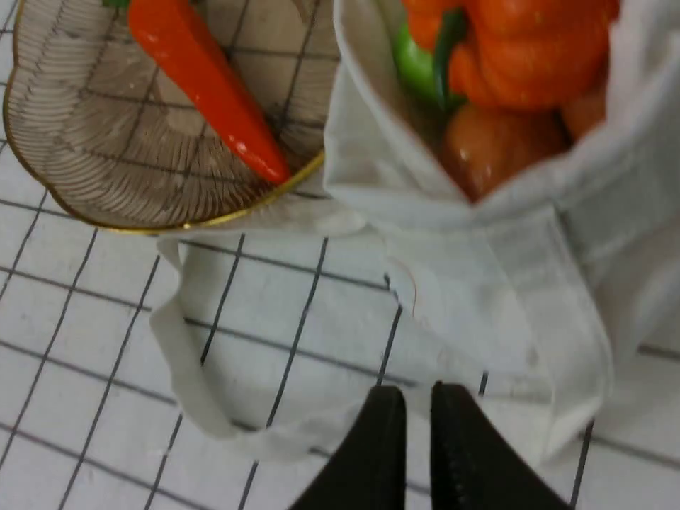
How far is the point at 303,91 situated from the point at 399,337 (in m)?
0.153

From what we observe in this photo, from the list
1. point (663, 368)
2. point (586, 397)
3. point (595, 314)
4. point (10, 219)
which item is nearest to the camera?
point (595, 314)

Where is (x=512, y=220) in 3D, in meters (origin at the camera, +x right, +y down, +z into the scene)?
(0.055, -0.011, 0.202)

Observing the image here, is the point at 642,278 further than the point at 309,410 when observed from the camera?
No

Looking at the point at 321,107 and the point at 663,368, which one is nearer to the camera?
the point at 663,368

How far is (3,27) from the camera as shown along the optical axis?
1.569ft

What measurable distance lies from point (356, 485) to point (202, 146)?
1.059ft

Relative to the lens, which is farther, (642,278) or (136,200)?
(136,200)

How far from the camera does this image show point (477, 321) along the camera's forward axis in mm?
247

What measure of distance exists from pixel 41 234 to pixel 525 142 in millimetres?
302

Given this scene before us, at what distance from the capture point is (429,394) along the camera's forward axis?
0.289 meters

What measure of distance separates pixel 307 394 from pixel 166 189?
0.146m

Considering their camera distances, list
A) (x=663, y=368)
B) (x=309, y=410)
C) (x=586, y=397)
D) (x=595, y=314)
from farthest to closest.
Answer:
(x=309, y=410), (x=663, y=368), (x=586, y=397), (x=595, y=314)

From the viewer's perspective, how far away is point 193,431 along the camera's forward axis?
0.326 metres

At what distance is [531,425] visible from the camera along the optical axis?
0.266 metres

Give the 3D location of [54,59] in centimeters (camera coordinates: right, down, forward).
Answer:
(-17.6, -12.1, 41.8)

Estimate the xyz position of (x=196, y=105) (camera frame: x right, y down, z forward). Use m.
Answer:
(-0.077, -0.081, 0.359)

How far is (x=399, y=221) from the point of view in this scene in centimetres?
23.1

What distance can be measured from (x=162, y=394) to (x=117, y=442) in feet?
0.108

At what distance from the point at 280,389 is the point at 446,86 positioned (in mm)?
169

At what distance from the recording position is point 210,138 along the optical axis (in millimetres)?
379

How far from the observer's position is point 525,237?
205 mm

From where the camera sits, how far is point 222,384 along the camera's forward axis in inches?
12.98
